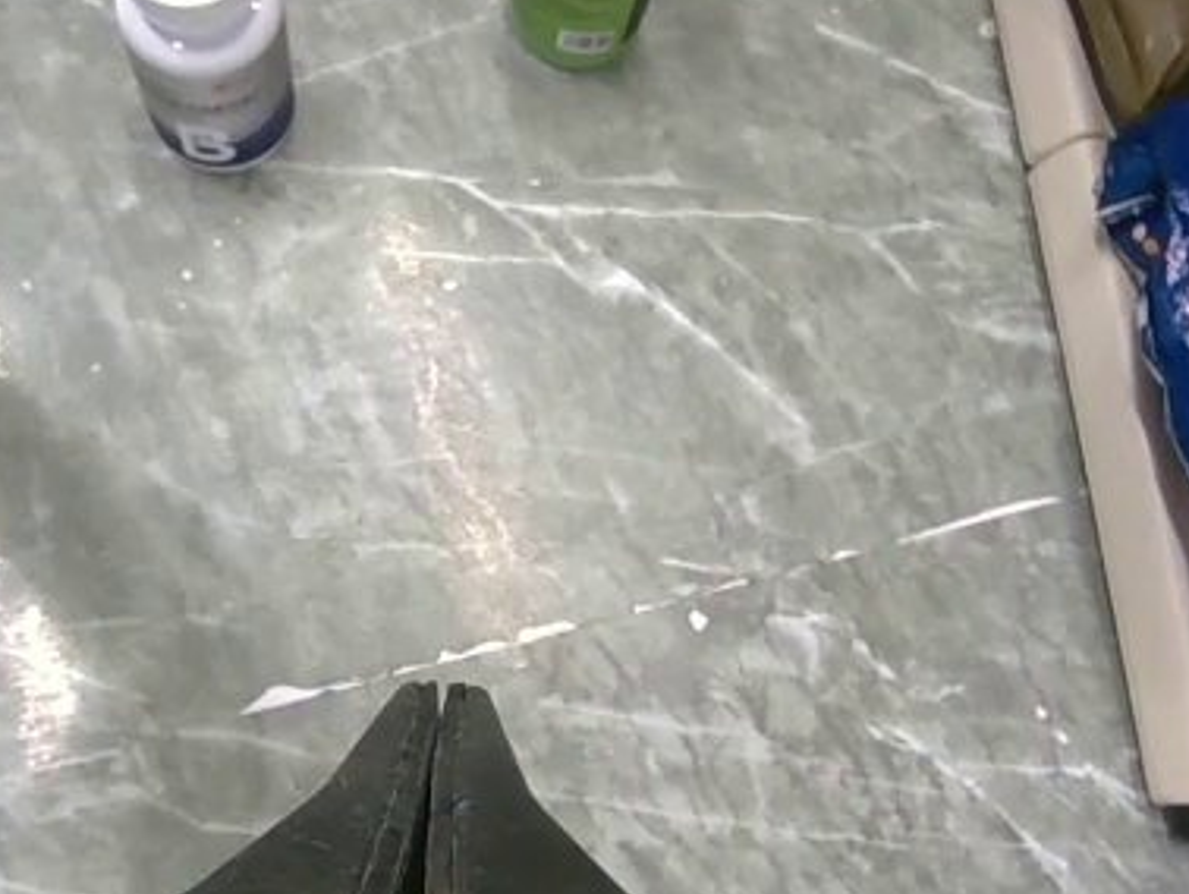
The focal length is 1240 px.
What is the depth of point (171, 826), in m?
0.387
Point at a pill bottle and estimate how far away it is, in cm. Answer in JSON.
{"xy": [199, 14], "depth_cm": 35.1}
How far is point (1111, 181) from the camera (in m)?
0.410
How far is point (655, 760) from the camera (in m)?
0.404
